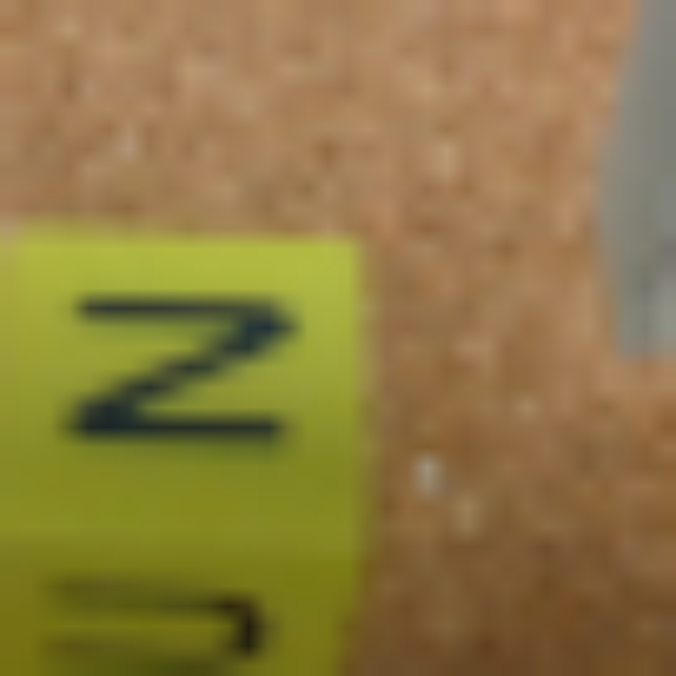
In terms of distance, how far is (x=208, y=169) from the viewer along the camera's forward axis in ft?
0.818

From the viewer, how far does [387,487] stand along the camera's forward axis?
226mm

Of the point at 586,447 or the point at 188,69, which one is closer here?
the point at 586,447

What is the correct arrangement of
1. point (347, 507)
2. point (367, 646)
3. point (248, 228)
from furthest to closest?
point (248, 228)
point (367, 646)
point (347, 507)

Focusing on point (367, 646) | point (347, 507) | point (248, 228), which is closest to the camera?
point (347, 507)

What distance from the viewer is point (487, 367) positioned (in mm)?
236

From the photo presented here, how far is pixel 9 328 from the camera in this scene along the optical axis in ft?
0.633

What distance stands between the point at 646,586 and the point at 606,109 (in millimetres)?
65

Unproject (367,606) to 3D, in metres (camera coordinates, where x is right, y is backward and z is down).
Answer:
(0.003, -0.218, 0.028)

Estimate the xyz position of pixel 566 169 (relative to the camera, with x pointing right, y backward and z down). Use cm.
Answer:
(2.7, -25.3, -2.0)

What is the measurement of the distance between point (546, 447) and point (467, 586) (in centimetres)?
2.0

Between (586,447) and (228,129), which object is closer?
(586,447)

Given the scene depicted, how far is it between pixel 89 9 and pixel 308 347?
3.32 inches

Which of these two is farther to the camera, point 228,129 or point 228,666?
point 228,129

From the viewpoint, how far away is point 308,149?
252 millimetres

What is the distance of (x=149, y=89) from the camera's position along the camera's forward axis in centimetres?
25.6

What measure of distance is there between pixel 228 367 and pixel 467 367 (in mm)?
49

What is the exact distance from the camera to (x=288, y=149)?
0.252 metres

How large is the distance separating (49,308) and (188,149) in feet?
0.198

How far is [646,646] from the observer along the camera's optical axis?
219 mm

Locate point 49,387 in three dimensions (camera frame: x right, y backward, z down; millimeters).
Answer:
(-26, -190, 5)

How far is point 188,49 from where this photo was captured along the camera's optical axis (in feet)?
0.852

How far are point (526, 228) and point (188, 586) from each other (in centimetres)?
7.6
